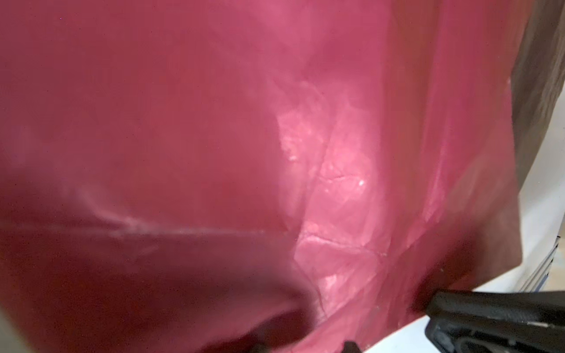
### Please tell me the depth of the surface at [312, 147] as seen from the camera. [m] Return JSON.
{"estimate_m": 0.075}

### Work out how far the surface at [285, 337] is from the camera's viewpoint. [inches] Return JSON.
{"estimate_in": 3.8}

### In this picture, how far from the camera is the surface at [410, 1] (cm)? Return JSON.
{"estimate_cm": 7.6}

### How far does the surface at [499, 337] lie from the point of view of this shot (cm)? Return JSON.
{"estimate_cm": 12.9}

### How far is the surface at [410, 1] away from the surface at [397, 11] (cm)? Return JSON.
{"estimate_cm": 0.5}

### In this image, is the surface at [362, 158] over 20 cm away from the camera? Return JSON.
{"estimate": false}

